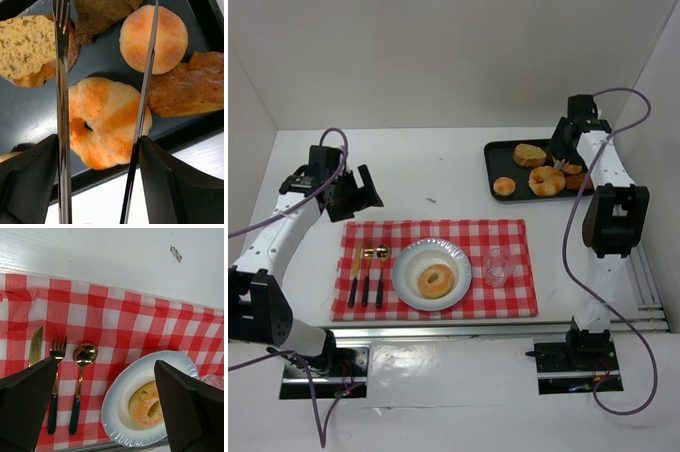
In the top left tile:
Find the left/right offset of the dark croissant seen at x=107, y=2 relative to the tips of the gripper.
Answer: 0.2 inches to the right
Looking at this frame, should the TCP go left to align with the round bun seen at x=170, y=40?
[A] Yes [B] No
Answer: [B] No
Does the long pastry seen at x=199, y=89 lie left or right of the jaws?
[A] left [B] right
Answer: [B] right
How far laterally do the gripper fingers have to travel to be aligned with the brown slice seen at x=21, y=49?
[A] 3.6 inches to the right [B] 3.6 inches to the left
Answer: [B] 3.6 inches to the left
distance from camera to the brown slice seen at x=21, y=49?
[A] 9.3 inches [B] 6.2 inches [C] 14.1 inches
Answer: [A] 9.3 inches
